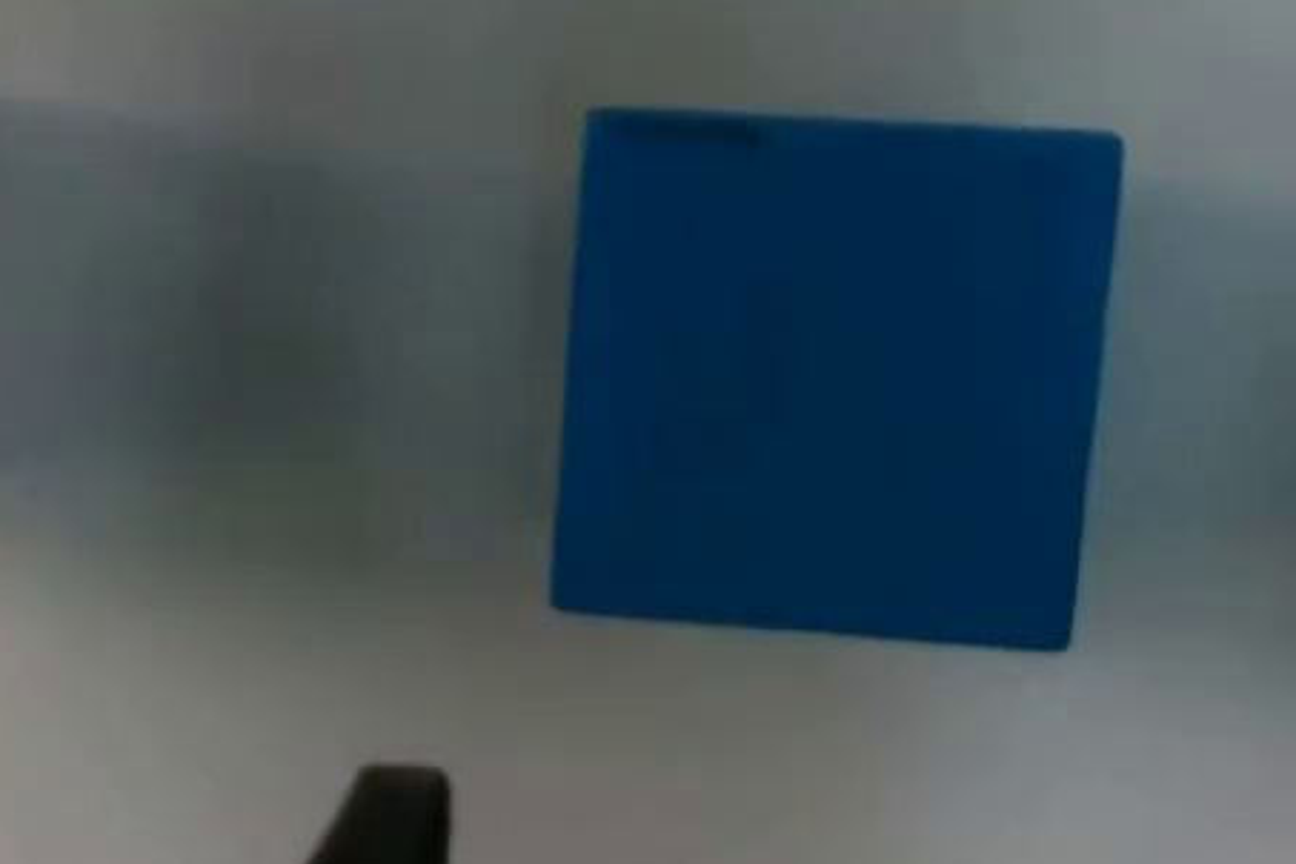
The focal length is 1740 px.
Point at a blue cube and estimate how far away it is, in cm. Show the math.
Position in the image: (836, 373)
Opposite edges: (568, 350), (1096, 393)
Size in the image = √((1096 - 568)² + (393 - 350)²) = 530 px
Actual size ≈ 4.9 cm
Depth = focal length × actual size / size in the image = 1740 × 4.9 / 530 = 16.1 cm
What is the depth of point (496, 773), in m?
0.225
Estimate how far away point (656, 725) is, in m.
0.222
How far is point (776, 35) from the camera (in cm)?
21.2
